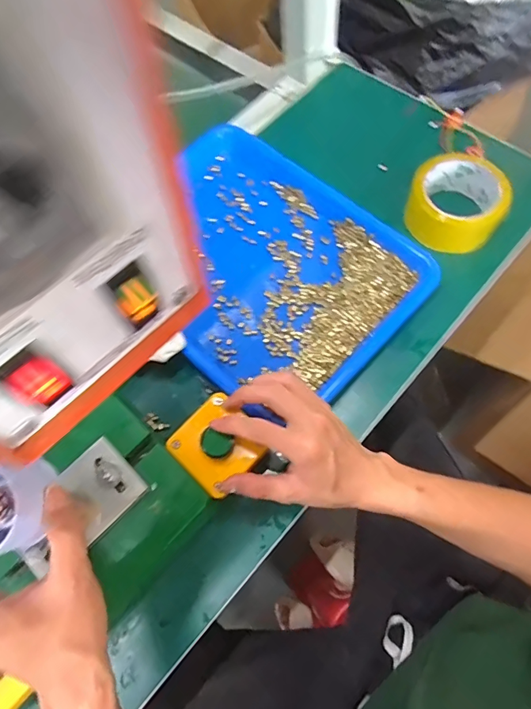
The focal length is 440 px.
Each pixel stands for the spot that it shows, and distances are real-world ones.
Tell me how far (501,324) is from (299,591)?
0.788 metres

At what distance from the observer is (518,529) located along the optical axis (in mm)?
363

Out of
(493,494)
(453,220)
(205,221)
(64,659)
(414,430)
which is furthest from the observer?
(414,430)

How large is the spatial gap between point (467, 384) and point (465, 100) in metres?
0.596

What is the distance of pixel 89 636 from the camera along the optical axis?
25.9cm

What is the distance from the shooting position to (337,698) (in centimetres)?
47.2

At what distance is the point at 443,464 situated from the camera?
608mm

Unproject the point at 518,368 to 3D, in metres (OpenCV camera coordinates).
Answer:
(0.627, 0.035, 1.097)

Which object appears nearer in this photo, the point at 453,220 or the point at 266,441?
the point at 266,441

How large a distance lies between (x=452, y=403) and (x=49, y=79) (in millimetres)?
1124

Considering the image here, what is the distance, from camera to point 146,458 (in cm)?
37.1

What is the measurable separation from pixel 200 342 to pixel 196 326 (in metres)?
0.019

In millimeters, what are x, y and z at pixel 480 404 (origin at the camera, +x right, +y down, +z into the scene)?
(500, 117, 1029)

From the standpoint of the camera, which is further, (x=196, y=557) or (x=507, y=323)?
(x=507, y=323)

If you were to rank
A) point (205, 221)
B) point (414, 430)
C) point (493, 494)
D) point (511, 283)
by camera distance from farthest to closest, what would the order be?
point (511, 283) → point (414, 430) → point (205, 221) → point (493, 494)

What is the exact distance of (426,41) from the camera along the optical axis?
0.677 metres

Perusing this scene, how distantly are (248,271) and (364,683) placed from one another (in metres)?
0.471

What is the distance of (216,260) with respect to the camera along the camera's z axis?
50.5 centimetres

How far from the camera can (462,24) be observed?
0.649 meters

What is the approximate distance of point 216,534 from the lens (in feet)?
1.323

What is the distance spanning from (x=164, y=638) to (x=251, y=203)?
0.463 metres

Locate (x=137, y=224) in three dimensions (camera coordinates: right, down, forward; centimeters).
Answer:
(-3.3, -3.4, 11.4)
